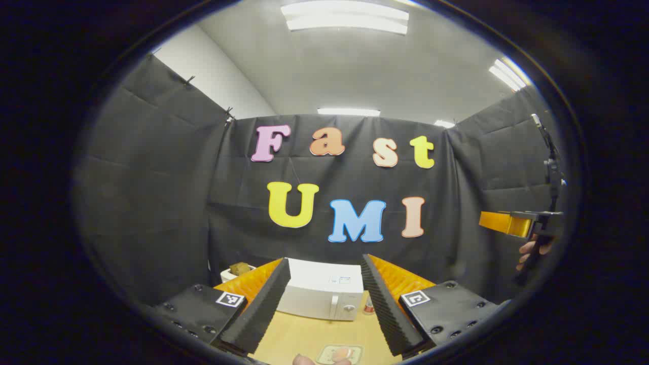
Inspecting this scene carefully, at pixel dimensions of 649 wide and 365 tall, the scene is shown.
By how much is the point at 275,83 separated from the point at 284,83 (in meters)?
0.170

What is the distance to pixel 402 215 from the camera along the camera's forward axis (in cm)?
100.7

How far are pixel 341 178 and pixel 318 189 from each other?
0.579 feet

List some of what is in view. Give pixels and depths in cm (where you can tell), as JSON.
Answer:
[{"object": "white microwave oven", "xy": [324, 296], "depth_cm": 50.6}, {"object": "wooden table", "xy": [304, 337]}]

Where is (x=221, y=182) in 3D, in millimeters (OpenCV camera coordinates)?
(-787, -30, 1052)

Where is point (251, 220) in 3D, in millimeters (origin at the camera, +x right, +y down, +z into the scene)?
(-517, 276, 1030)

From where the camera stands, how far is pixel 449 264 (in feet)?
2.829

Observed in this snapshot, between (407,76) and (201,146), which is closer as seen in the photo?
(201,146)

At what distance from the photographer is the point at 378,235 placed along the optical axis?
1013 millimetres

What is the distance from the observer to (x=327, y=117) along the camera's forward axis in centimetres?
113.6

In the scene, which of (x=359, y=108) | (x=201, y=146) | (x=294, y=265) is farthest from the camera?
(x=359, y=108)

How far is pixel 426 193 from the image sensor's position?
1.005 metres

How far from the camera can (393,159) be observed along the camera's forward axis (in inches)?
41.22

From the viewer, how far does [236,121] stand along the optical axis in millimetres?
1169

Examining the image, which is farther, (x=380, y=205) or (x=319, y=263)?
(x=380, y=205)

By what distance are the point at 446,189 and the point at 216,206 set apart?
1.714 meters

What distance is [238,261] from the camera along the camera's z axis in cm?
95.8

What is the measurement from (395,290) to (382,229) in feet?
3.356
